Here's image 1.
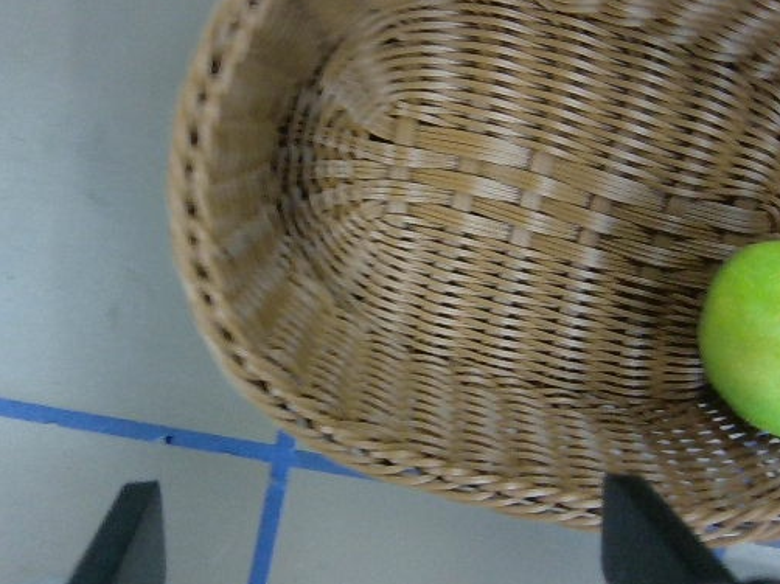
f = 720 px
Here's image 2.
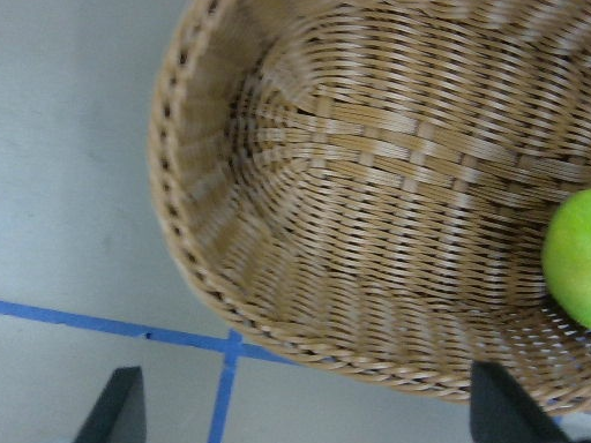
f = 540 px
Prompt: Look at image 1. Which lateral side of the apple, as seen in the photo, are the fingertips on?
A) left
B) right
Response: A)

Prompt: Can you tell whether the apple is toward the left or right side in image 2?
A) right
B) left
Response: A)

